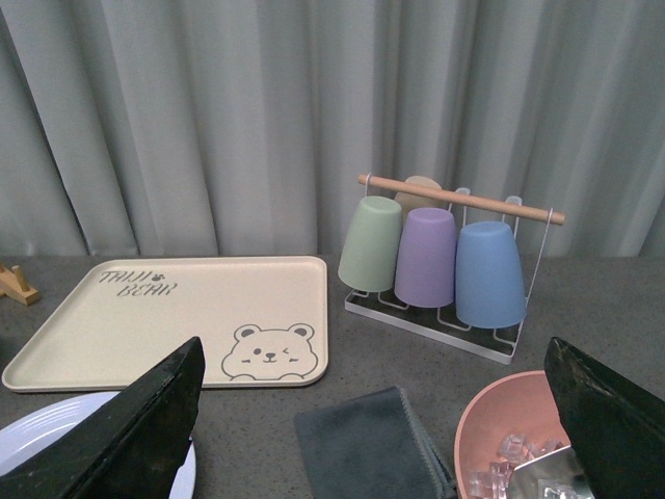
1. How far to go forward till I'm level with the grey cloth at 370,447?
174 millimetres
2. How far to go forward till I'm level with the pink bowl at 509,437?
161 millimetres
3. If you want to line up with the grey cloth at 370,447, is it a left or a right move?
right
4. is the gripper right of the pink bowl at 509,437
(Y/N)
N
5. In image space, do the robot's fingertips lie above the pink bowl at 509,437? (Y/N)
Y
